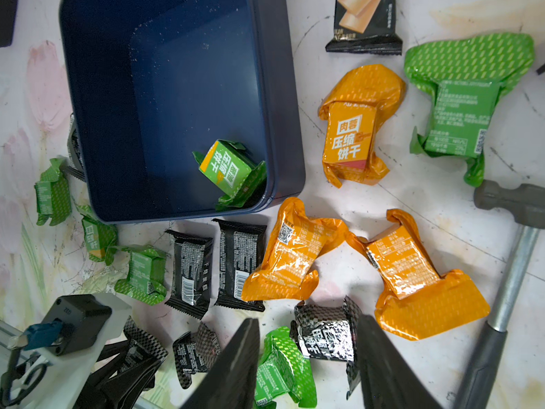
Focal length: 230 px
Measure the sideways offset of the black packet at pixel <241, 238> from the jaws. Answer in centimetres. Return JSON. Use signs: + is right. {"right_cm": -5.9}
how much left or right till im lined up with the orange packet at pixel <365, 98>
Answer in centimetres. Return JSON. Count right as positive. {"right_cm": 4.0}
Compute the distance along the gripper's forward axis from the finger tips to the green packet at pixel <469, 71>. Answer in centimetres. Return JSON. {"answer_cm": 10.1}
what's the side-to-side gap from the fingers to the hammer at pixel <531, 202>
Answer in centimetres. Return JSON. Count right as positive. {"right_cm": 13.0}
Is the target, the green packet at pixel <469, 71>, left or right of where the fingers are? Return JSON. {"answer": "right"}
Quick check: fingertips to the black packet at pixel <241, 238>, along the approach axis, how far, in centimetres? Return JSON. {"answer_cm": 10.9}
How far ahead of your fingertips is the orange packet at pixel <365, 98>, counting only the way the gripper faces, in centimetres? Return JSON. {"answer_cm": 11.2}
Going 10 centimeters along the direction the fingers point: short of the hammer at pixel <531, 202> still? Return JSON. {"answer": false}
